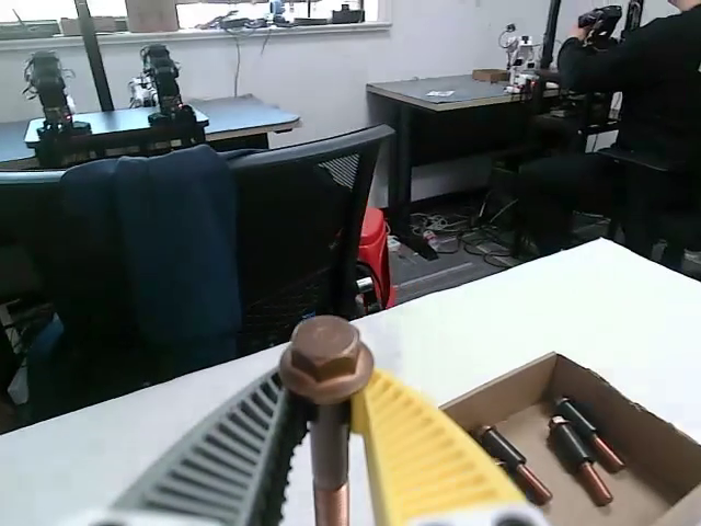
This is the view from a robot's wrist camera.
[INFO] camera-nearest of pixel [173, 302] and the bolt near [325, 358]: the bolt near [325, 358]
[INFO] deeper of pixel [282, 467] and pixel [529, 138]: pixel [529, 138]
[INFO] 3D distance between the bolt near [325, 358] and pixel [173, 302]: 0.49 m
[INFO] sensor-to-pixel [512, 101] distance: 2.37 m
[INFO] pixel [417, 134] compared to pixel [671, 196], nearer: pixel [671, 196]
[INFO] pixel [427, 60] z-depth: 2.53 m
